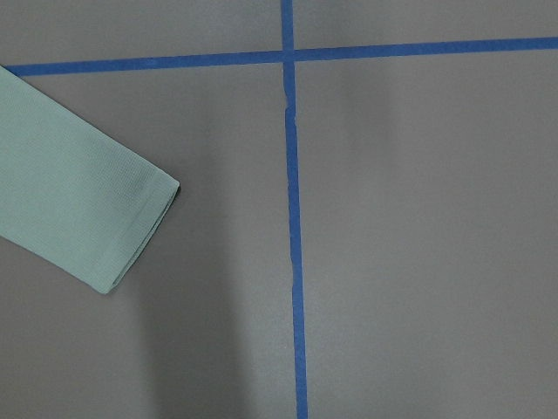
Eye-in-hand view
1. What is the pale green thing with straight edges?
It looks like a folded piece of cloth.
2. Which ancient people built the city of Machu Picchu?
The Inca
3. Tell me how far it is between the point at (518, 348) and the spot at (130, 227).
I get 370 mm.
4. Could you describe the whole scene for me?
A flat grey surface is seen from above, with blue lines crossing near the top. A pale green folded item lies at an angle on the left, partly out of view, and the rest of the surface is empty.
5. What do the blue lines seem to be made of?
Probably adhesive tape
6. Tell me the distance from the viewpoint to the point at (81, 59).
356 mm from the camera.
